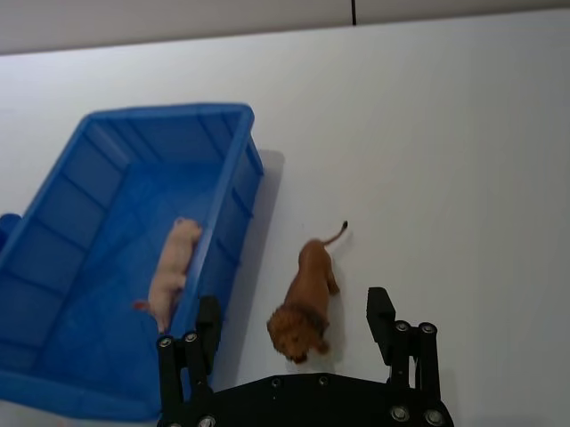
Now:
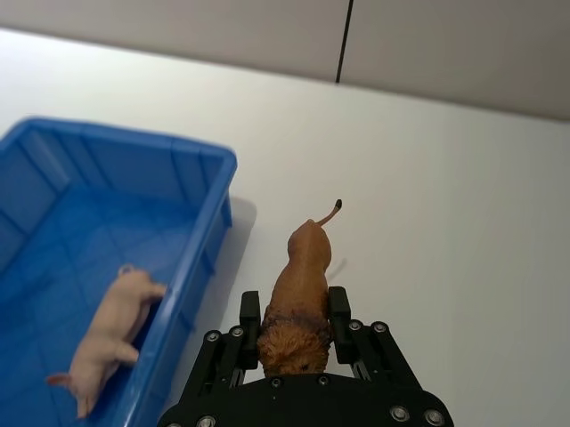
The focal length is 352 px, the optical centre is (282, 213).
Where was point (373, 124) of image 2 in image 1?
[392, 57]
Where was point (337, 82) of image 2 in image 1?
[353, 24]
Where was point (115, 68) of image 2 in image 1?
[152, 59]
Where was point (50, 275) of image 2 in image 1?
[126, 236]
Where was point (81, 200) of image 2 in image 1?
[140, 175]
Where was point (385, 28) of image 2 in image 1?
out of view
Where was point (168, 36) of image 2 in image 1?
[191, 18]
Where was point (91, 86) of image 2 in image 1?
[135, 80]
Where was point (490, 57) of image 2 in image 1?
out of view
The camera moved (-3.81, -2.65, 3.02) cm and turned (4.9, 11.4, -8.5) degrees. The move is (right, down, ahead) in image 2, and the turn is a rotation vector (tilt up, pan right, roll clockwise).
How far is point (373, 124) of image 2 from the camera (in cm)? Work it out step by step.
In image 1: (392, 57)
Lens distortion: small
Corrected for the turn = (392, 57) rotated by (-4.9, -11.4, 8.5) degrees = (335, 109)
Parallax in x = 335 - 373 = -38 px
Pixels from centre = 335 - 282 = 53 px
Depth = (focal length × move right - pixels from centre × move ahead) / parallax = (352 × (-3.81) - 53 × 3.02) / (-38) = (-1341.12 - 160.06) / (-38) = -1501.18 / (-38) = 39.5 cm
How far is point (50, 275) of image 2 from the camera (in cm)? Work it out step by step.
In image 1: (126, 236)
Lens distortion: small
Corrected for the turn = (126, 236) rotated by (-4.9, -11.4, 8.5) degrees = (27, 239)
Parallax in y = 239 - 275 = -36 px
Pixels from centre = 239 - 213 = 26 px
Depth = (focal length × move down - pixels from centre × move ahead) / parallax = (352 × (-2.65) - 26 × 3.02) / (-36) = (-932.8 - 78.52) / (-36) = -1011.32 / (-36) = 28.1 cm
